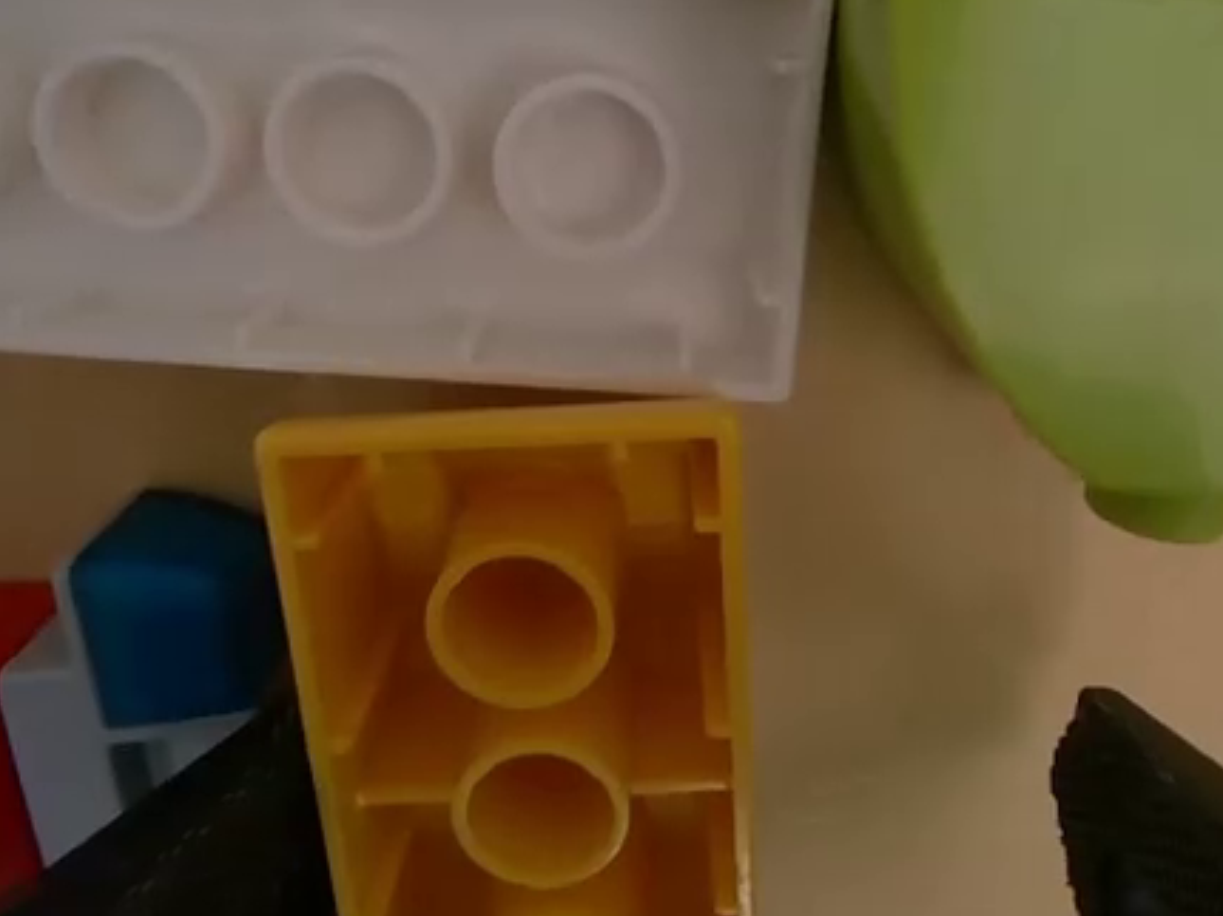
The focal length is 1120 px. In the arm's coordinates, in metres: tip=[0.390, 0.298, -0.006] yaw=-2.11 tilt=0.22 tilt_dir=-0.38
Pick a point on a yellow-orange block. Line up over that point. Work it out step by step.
Yellow-orange block: at (513, 581)
Going straight down, the gripper lands at: (698, 752)
Gap right in the image ≈ -0.013 m
Gap up in the image ≈ 0.020 m
Image right, in the arm's axes = (cos(yaw), sin(yaw)) = (cos(-2.11), sin(-2.11)) = (-0.513, -0.858)
Image up, in the arm's axes = (-sin(yaw), cos(yaw)) = (0.858, -0.513)
Move = gap right × image right + gap up × image up = -0.013 × (-0.513, -0.858) + 0.020 × (0.858, -0.513) = (0.024, 0.001) m
Target = tip + move = (0.390, 0.298) + (0.024, 0.001) = (0.414, 0.299) m
Distance to move = √(0.024² + 0.001²) = 0.024 m
Lined up before the move (within 0.02 m)? 0.024 ≥ 0.02, so no
